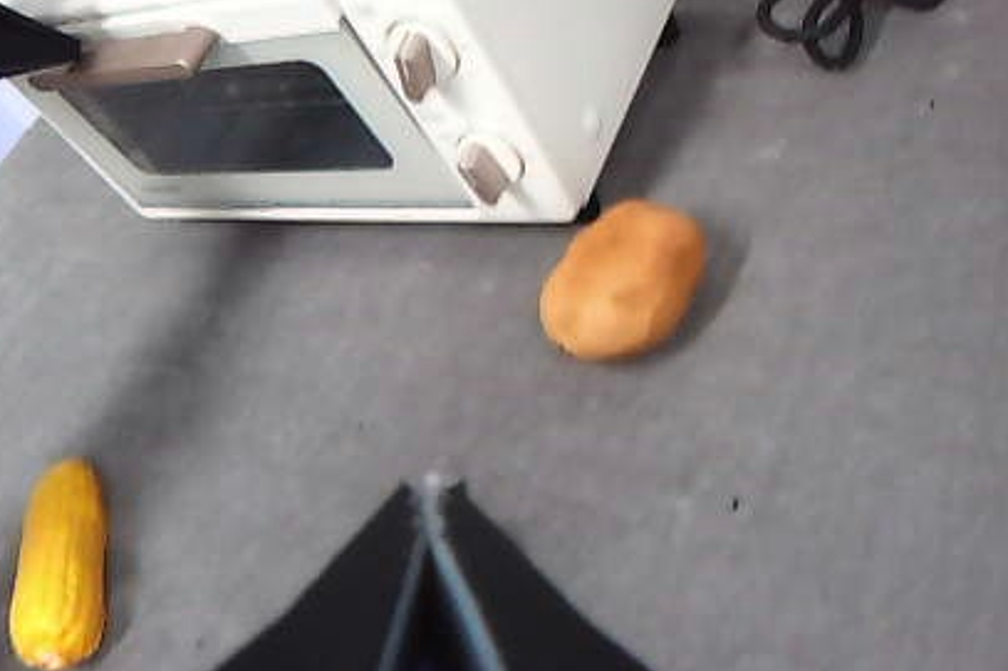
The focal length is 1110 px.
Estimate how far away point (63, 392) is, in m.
0.756
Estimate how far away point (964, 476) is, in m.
0.437
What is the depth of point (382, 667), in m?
0.087
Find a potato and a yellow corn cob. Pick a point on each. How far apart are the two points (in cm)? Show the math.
Potato: at (612, 298), depth ≈ 51.3 cm
Yellow corn cob: at (58, 595), depth ≈ 58.5 cm
Offset in the image plane ≈ 31.9 cm
Depth offset = 58.5 - 51.3 = 7.2 cm
Total distance = √(offset in the image plane² + depth offset²) = √(31.9² + 7.2²) = 32.7 cm
